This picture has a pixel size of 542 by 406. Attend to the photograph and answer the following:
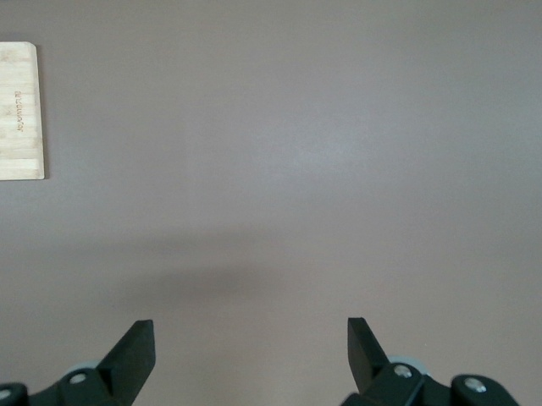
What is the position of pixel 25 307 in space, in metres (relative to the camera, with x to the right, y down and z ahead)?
(-0.467, 0.195, 0.613)

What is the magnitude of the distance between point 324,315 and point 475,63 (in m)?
0.548

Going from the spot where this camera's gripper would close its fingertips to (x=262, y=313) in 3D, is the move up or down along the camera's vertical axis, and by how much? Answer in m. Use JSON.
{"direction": "down", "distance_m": 0.147}

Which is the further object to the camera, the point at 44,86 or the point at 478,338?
the point at 478,338

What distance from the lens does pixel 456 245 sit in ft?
2.028

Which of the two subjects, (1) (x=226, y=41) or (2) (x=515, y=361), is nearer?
(1) (x=226, y=41)

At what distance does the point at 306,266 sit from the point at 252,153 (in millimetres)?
232

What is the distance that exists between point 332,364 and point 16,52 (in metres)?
0.808

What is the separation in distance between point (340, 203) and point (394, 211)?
102mm

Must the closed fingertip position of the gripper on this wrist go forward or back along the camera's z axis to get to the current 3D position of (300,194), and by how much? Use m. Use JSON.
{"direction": "forward", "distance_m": 0.444}

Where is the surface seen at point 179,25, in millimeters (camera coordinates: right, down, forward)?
(-170, -322, 586)

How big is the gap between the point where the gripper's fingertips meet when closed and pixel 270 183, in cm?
45.3

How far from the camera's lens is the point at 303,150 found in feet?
1.979

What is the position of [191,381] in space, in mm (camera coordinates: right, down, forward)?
(-157, 342, 626)

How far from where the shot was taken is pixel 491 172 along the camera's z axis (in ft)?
2.004

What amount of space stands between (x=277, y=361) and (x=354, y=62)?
1.904 ft

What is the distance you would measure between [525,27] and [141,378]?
31.39 inches

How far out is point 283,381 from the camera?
0.629 metres

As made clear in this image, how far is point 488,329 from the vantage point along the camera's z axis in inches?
24.75

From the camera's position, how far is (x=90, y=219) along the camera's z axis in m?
0.605

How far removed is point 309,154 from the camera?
60.4 centimetres

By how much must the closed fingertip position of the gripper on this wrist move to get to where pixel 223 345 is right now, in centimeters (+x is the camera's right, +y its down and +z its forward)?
(-8.3, 21.0, 45.9)

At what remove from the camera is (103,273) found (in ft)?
2.006

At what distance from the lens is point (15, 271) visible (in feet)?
1.995
